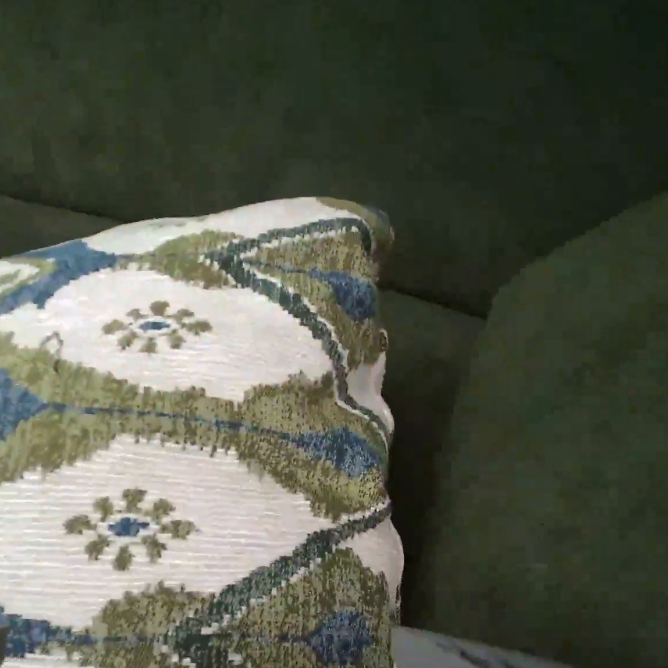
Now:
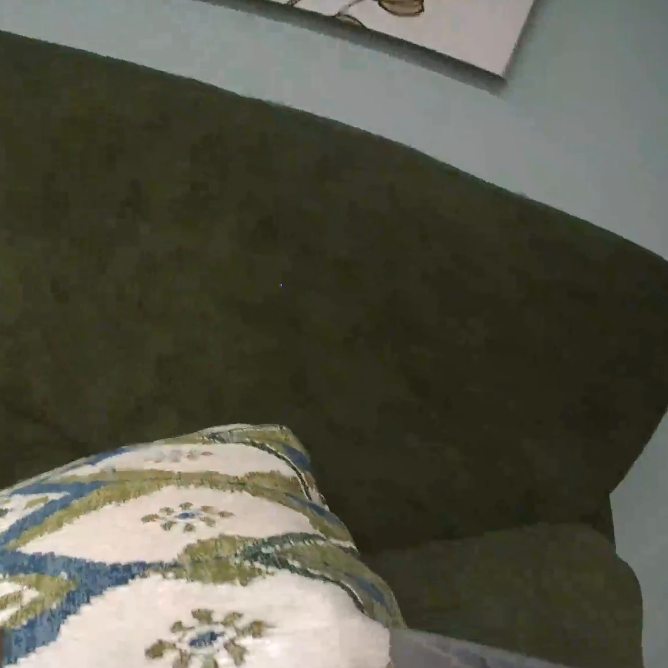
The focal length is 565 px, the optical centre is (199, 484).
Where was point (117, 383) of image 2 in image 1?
[243, 149]
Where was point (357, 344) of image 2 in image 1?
[490, 36]
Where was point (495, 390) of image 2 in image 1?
[637, 58]
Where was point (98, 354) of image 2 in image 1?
[218, 124]
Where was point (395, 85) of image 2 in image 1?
out of view
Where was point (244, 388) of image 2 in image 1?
[380, 111]
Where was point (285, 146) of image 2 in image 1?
out of view
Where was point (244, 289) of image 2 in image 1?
[360, 10]
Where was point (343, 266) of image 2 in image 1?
out of view
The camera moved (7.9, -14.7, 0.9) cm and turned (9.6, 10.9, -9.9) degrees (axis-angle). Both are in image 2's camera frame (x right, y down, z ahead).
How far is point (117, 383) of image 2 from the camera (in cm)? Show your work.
Same point in image 1: (243, 149)
Lens distortion: too large to triangulate
Depth ≈ 65.6 cm
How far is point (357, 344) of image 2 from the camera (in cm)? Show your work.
Same point in image 1: (490, 36)
Lens distortion: too large to triangulate
Depth ≈ 54.1 cm
